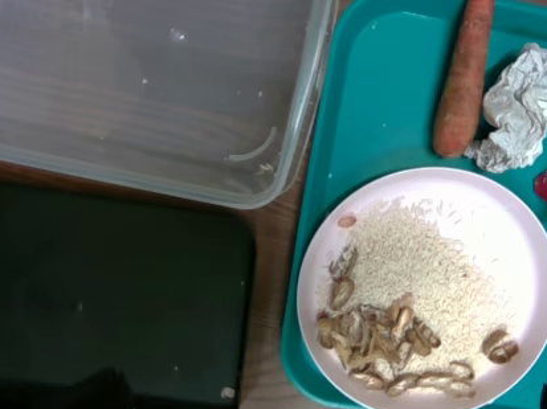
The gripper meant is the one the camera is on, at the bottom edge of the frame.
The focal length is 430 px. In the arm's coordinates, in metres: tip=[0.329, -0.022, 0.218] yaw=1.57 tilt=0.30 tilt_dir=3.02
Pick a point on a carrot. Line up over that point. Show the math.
Carrot: pixel (458, 113)
Going straight down, the gripper lands at: (325, 241)
Offset right in the image ≈ 0.085 m
Offset up in the image ≈ 0.086 m
Image right, in the arm's axes = (cos(yaw), sin(yaw)) = (cos(1.57), sin(1.57)) = (0.001, 1.000)
Image up, in the arm's axes = (-sin(yaw), cos(yaw)) = (-1.000, 0.001)
Move = offset right × image right + offset up × image up = 0.085 × (0.001, 1.000) + 0.086 × (-1.000, 0.001) = (-0.086, 0.085) m
Goal = tip + move = (0.329, -0.022) + (-0.086, 0.085) = (0.243, 0.063) m
Length of the move = √((-0.086)² + 0.085²) = 0.121 m
Lined up to begin with (within 0.02 m)? 0.121 ≥ 0.02, so no
